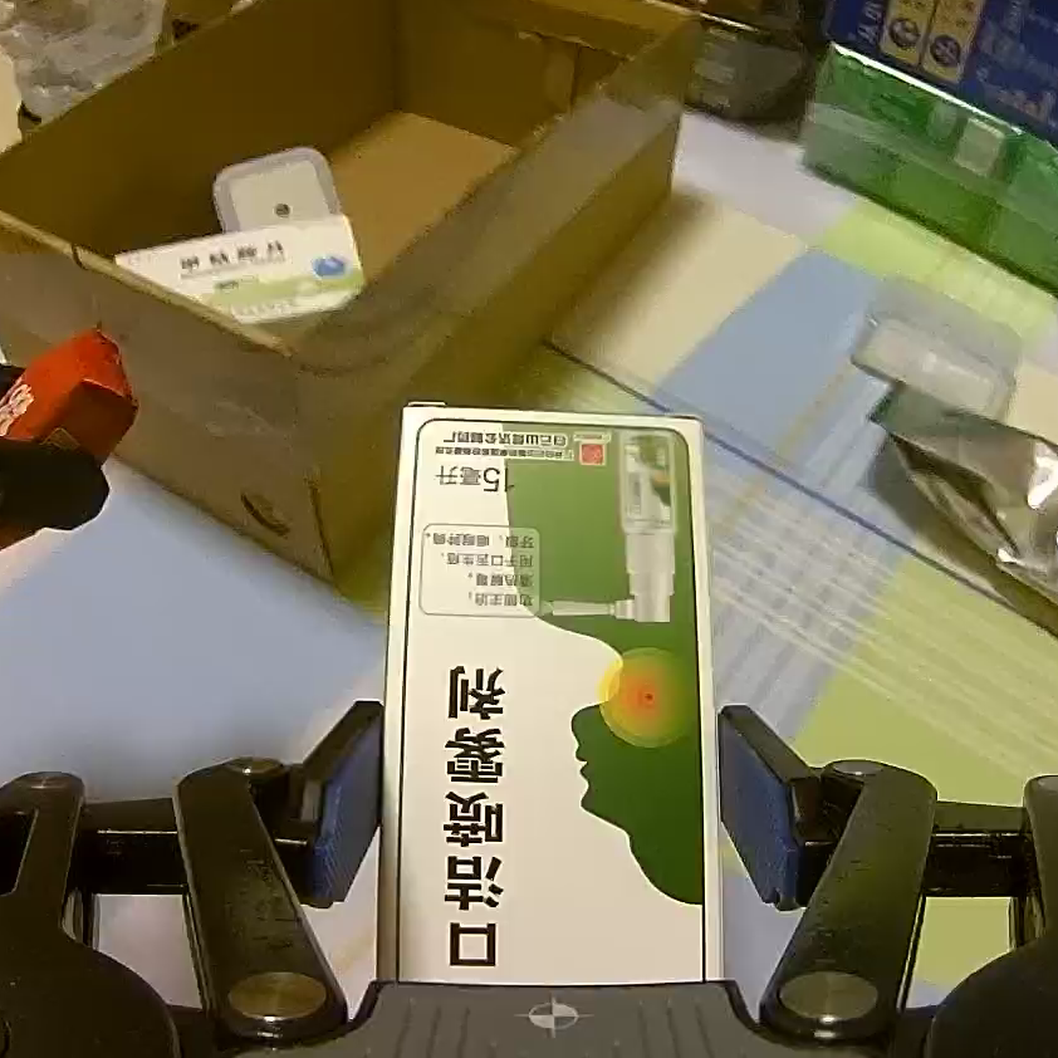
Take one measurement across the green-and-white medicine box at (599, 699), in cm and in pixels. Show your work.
Real size ≈ 5.0 cm
Opposite edges: (386, 693), (714, 703)
Size in the image = sqrt((714 - 386)^2 + (703 - 693)^2) = 328 px
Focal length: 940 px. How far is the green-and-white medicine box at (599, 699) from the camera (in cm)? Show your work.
Depth = focal length * real size / size in the image = 940 * 5.0 / 328 = 14.3 cm
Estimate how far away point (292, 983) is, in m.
0.057
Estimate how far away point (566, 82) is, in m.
0.525
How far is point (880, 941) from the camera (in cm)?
6.1
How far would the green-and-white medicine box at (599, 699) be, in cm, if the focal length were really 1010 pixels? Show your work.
Depth = focal length * real size / size in the image = 1010 * 5.0 / 328 = 15.4 cm
